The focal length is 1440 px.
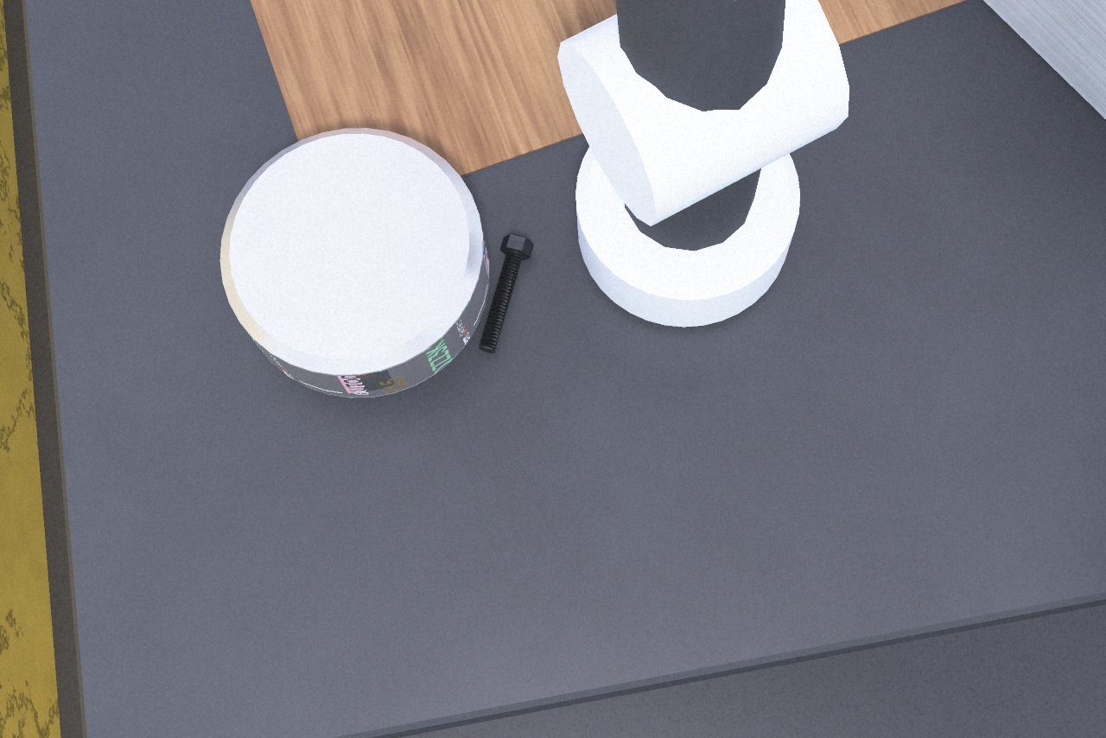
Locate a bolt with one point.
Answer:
[505,286]

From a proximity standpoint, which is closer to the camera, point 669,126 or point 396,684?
point 669,126

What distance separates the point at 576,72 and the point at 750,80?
0.164 ft

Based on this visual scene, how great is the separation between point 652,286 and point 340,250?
0.100m

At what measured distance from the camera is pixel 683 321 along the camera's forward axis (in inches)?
18.73

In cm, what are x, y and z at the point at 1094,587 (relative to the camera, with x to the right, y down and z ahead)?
(17.1, 6.9, 45.5)

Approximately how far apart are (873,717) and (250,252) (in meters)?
0.789

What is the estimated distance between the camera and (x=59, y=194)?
50.8 centimetres

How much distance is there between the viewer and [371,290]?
455 mm

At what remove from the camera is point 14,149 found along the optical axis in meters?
1.268

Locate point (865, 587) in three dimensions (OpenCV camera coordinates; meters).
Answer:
(0.099, 0.069, 0.458)

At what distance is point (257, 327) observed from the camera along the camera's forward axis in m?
0.453

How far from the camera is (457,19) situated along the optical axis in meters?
0.521

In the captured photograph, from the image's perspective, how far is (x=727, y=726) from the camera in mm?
1105

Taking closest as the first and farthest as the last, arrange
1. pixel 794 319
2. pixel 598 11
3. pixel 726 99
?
pixel 726 99
pixel 794 319
pixel 598 11

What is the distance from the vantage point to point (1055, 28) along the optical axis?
490 mm

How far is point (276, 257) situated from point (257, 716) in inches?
5.70

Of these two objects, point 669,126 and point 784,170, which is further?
point 784,170
